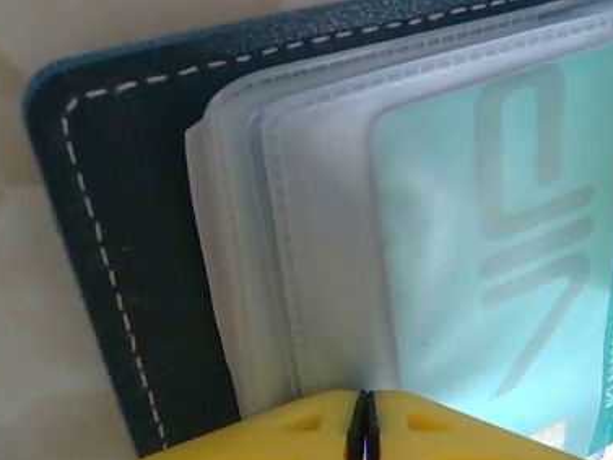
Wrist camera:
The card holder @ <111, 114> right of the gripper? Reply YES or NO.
NO

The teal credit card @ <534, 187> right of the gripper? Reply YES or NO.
YES

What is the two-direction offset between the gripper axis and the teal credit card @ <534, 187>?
23 millimeters to the right / 33 millimeters up

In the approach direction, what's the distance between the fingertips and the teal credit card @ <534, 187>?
9 millimeters

